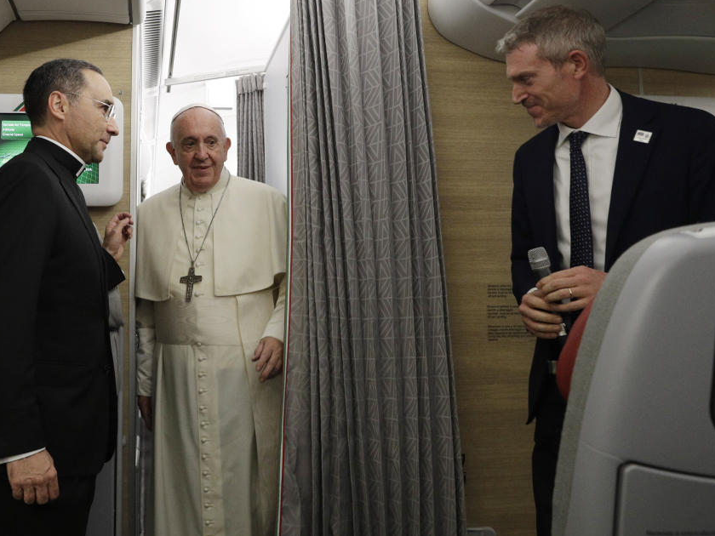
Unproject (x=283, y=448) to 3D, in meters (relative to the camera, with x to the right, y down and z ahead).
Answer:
(-0.27, 0.65, 2.30)

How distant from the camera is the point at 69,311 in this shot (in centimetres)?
182

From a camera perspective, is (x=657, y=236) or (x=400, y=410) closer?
(x=657, y=236)

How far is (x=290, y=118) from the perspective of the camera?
2458 millimetres

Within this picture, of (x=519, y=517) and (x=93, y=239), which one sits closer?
(x=93, y=239)

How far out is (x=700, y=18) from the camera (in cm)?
256

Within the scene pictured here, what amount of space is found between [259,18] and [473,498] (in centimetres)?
338

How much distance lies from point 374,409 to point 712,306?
172cm

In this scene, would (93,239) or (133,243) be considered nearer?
(93,239)

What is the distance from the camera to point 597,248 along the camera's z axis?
198cm

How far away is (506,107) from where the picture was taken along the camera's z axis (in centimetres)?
299

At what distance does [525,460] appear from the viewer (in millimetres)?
2862

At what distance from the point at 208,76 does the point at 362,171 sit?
3.76 meters

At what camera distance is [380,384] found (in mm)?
2450

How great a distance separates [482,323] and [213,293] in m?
1.20

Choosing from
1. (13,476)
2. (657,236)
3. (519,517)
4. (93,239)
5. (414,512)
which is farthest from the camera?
(519,517)

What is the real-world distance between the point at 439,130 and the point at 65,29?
1.65 m

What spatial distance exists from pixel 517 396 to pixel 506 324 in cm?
33

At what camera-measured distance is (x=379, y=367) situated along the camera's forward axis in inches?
96.4

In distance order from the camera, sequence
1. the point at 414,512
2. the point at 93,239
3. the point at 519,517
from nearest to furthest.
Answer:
the point at 93,239 < the point at 414,512 < the point at 519,517

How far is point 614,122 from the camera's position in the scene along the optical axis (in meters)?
2.03

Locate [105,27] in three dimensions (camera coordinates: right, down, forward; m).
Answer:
(-1.05, -1.00, 2.65)

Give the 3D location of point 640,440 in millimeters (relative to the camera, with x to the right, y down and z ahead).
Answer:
(366, 223, 816)
